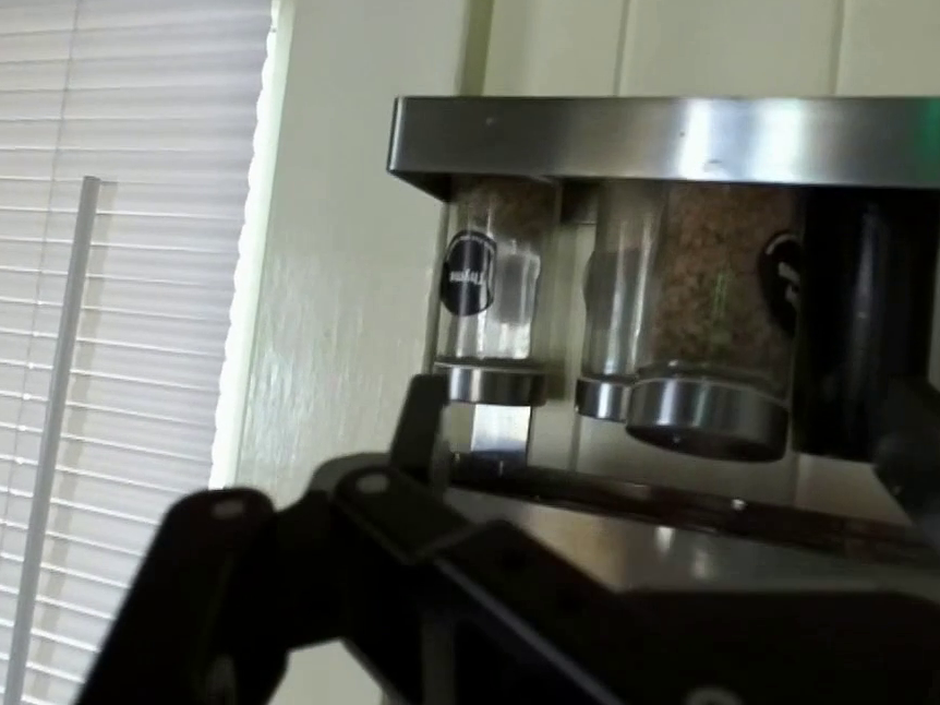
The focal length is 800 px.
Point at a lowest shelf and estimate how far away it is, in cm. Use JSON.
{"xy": [591, 144], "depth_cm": 24.4}
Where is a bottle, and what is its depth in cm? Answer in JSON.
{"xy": [722, 291], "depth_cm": 22.7}
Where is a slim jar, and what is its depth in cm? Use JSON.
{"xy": [617, 291], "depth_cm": 27.7}
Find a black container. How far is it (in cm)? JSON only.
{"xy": [865, 279], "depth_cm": 24.0}
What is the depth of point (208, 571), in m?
0.095
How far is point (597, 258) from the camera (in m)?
0.286
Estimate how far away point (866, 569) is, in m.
0.252
